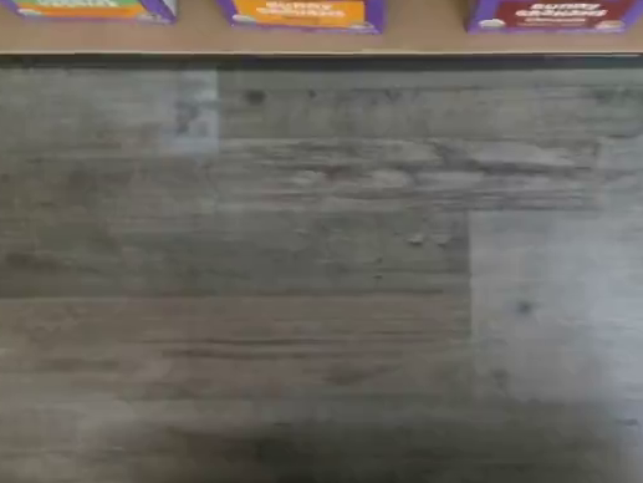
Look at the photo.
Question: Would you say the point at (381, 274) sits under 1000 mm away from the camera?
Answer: Yes

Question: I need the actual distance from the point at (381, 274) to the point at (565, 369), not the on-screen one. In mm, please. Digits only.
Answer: 201

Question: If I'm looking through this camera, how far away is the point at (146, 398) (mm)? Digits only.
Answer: 744

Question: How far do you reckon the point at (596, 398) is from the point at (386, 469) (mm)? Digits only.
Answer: 215

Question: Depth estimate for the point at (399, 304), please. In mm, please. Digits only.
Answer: 735

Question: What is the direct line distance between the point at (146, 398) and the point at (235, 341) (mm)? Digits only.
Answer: 104

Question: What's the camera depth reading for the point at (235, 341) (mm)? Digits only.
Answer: 742

